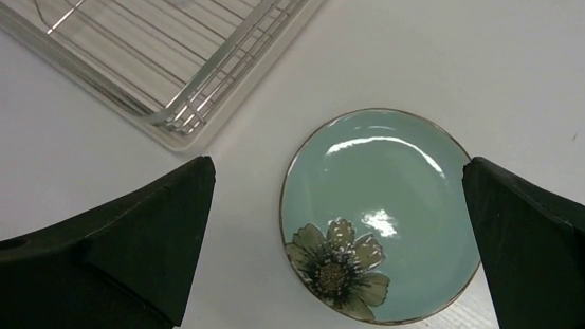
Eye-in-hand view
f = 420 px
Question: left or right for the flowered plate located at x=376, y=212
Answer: Right

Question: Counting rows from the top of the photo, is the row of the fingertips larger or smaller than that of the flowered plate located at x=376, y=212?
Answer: Smaller

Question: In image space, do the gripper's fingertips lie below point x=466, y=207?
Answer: No

